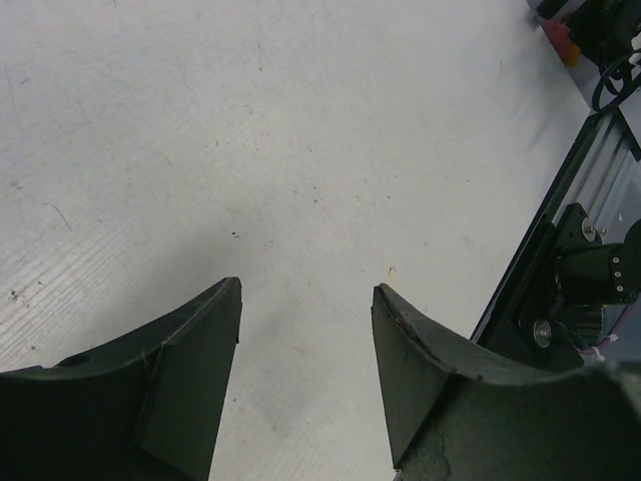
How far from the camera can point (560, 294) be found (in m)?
0.421

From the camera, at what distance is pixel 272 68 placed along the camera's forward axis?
0.295 m

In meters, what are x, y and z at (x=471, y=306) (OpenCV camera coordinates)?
(0.141, 0.057, 0.364)

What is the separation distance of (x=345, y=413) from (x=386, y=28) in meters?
0.333

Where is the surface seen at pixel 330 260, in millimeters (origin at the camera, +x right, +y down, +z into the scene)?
(9, 11, 295)

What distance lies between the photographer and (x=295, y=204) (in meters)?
0.288

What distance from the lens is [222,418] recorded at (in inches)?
9.52

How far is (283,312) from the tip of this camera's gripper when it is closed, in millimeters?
127

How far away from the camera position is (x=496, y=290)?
385mm

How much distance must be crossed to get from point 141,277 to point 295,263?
4.00 inches

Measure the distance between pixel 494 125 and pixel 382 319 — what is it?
1.219ft

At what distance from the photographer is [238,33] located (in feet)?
0.935

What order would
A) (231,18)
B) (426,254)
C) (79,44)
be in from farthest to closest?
(426,254) > (231,18) > (79,44)

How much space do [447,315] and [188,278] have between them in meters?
0.223

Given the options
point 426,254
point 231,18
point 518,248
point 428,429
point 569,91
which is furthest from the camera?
point 569,91

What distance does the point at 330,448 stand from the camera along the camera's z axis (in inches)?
10.79

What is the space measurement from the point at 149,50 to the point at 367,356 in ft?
0.853

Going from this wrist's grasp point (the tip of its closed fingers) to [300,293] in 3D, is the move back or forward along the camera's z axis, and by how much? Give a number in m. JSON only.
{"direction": "forward", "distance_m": 0.131}

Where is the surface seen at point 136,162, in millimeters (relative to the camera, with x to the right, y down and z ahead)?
(-110, -50, 238)

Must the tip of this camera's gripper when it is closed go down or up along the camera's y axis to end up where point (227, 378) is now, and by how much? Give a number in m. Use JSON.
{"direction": "down", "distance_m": 0.028}

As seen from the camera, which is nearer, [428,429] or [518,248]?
[428,429]

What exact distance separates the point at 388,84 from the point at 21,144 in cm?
27.9

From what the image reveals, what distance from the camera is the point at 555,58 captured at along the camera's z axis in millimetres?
505

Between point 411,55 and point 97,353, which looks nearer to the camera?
point 97,353

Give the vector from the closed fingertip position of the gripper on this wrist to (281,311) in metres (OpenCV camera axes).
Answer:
(-0.020, 0.028, 0.122)

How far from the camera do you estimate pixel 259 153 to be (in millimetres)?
279

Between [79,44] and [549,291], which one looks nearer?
[79,44]
